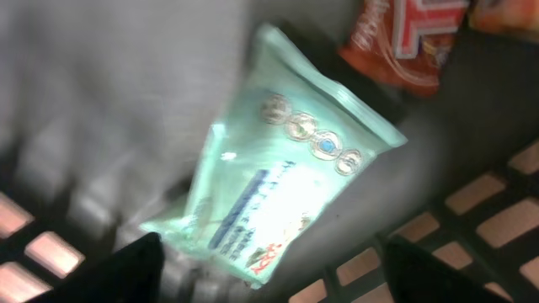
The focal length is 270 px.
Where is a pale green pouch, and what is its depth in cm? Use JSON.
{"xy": [278, 169], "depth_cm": 13.3}
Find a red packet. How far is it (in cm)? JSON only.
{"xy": [404, 34], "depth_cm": 12.1}
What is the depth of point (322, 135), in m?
0.129
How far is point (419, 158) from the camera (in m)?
0.155
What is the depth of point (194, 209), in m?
0.136
